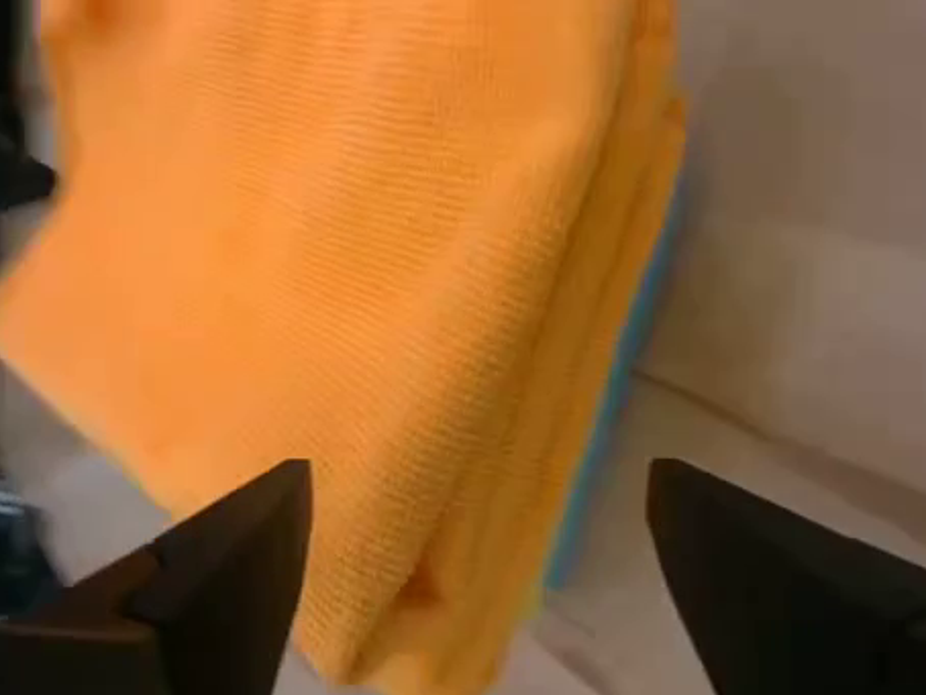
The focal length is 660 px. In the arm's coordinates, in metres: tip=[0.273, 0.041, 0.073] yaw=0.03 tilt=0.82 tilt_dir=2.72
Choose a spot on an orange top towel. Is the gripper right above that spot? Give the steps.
Orange top towel: pixel (351, 306)
Going straight down, the gripper lands at: (694, 433)
Offset right in the picture ≈ -0.044 m
Offset up in the picture ≈ 0.030 m
Picture right, in the arm's axes = (cos(yaw), sin(yaw)) = (cos(0.03), sin(0.03)) = (1.000, 0.030)
Picture up, in the arm's axes = (-sin(yaw), cos(yaw)) = (-0.030, 1.000)
Move = offset right · picture right + offset up · picture up = -0.044 · (1.000, 0.030) + 0.030 · (-0.030, 1.000) = (-0.045, 0.029) m
New position = tip + move = (0.273, 0.041) + (-0.045, 0.029) = (0.228, 0.070) m
Distance to move = √((-0.045)² + 0.029²) = 0.054 m
Lined up (within 0.02 m)? 0.054 ≥ 0.02, so no
